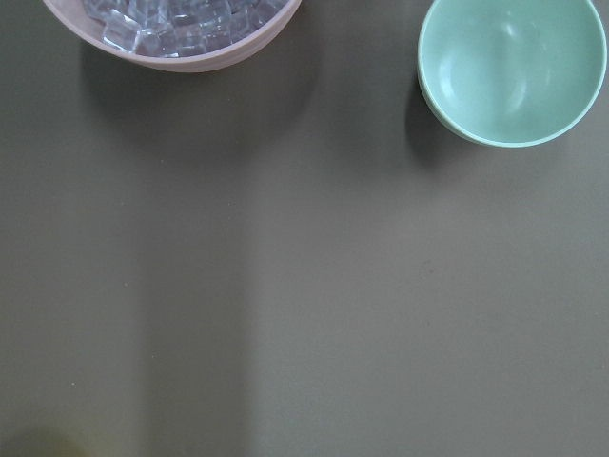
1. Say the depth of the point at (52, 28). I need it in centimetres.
37.3cm
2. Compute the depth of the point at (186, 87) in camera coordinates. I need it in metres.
0.374m
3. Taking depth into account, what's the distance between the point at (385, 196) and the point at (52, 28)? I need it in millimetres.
318mm
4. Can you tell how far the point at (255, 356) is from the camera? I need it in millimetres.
374mm
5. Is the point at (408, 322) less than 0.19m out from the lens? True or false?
false
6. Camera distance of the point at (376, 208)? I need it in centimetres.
37.5cm
